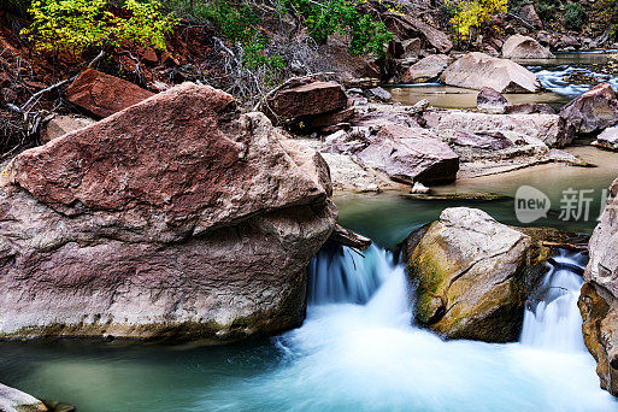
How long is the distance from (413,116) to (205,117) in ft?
30.5

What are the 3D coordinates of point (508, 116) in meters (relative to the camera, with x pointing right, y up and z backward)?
(4.89, 2.20, -13.59)

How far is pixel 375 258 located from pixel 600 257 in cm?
273

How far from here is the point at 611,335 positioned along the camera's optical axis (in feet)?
16.8

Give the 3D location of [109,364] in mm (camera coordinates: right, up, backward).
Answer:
(-1947, -1540, -5342)

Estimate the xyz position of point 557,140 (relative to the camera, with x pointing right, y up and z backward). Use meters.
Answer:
(5.62, 1.49, -12.61)

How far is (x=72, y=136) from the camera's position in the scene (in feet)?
18.1

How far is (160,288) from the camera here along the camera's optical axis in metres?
5.83

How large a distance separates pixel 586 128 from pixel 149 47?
10327mm

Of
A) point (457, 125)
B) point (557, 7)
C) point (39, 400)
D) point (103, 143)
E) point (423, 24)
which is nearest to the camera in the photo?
point (39, 400)

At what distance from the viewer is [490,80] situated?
19.3 metres

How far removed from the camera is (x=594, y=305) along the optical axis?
5.74 metres

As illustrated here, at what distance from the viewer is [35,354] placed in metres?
5.37

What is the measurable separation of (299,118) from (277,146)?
6.96 metres

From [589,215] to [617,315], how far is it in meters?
3.63

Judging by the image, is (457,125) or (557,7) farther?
(557,7)

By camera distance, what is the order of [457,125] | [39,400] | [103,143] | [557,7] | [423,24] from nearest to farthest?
[39,400], [103,143], [457,125], [423,24], [557,7]

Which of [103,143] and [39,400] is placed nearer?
[39,400]

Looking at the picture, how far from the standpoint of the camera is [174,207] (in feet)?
18.1

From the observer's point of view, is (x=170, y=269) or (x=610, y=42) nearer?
(x=170, y=269)

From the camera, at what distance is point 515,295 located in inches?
234

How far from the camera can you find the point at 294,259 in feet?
19.5

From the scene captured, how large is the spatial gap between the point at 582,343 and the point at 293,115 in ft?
26.3
